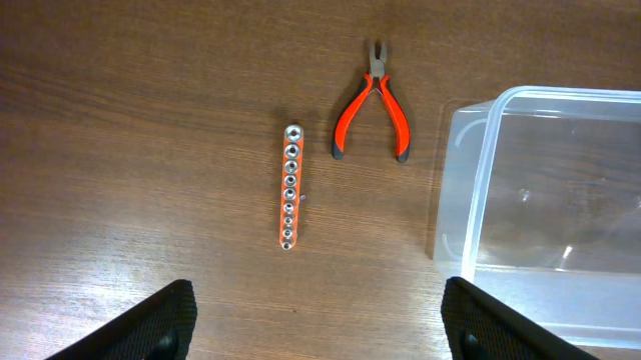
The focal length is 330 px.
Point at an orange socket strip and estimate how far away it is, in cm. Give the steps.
Pixel: (292, 145)
Endpoints: (287, 249), (294, 124)
Apparent size = √((294 - 287)² + (249 - 124)²) = 125 px
Physical size ≈ 12.2 cm
Depth = focal length × physical size / apparent size = 330 × 12.2 / 125 = 32.2 cm
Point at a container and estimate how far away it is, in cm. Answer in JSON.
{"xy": [539, 221], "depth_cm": 33.1}
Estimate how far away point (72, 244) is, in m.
0.33
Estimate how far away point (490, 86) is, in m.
0.31
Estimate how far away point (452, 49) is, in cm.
30.2
